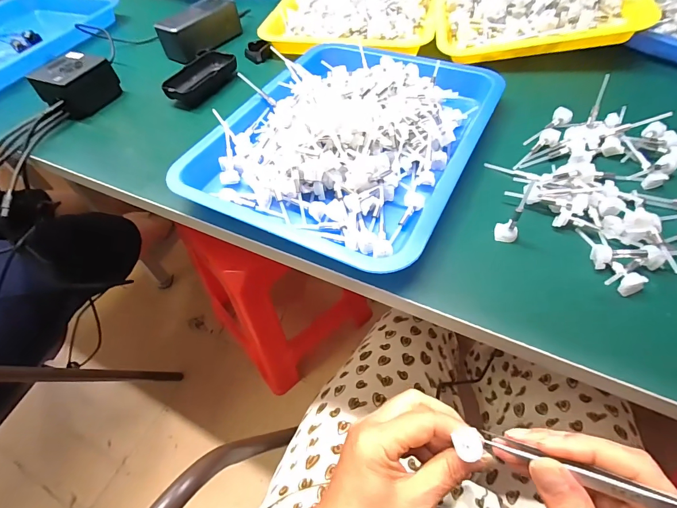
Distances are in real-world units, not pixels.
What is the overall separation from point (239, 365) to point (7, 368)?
52.0 centimetres

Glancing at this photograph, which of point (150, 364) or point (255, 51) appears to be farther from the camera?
point (150, 364)

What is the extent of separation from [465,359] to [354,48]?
582 millimetres

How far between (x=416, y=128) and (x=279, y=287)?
2.666 feet

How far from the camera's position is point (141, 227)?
3.674ft

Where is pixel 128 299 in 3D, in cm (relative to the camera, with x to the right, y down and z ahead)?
(-67.0, 14.4, 116.0)

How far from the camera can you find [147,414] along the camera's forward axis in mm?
981

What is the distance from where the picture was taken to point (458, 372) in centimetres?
72.7

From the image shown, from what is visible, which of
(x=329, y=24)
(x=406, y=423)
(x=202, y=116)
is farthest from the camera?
(x=329, y=24)

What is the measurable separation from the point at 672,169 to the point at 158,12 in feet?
2.92

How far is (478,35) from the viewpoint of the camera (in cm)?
51.5

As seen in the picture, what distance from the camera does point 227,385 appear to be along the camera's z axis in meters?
1.00

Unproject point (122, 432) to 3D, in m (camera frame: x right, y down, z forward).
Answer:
(-0.575, 0.474, 0.967)

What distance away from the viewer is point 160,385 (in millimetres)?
1009

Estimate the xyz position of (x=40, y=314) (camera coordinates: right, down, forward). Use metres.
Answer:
(-0.548, 0.111, 0.669)

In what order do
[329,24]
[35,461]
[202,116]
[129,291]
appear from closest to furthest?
[202,116] → [329,24] → [35,461] → [129,291]

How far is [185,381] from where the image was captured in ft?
3.35

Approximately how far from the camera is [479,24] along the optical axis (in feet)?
1.70

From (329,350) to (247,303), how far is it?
1.192ft

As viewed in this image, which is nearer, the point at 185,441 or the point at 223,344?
the point at 185,441

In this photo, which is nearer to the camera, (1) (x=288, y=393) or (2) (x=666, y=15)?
(2) (x=666, y=15)

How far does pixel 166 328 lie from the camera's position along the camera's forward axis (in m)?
1.12

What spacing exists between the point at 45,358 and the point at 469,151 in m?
0.81
